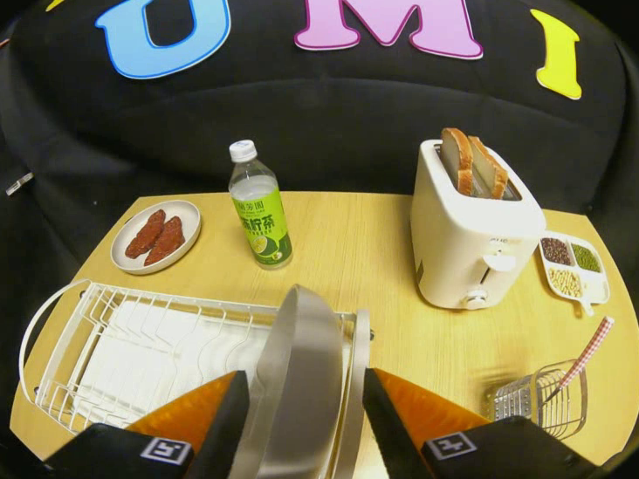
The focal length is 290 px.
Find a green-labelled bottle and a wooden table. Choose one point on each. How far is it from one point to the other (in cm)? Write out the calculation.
Green-labelled bottle: pixel (260, 210), depth ≈ 33.8 cm
Wooden table: pixel (371, 242), depth ≈ 44.7 cm
Difference across the image ≈ 16.2 cm
Depth difference = 44.7 - 33.8 = 10.9 cm
Distance = √(difference across the image² + depth difference²) = √(16.2² + 10.9²) = 19.5 cm
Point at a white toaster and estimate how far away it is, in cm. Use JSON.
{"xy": [474, 236], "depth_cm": 23.6}
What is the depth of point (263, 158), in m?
0.567
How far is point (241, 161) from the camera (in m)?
0.298
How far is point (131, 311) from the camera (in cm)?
38.4
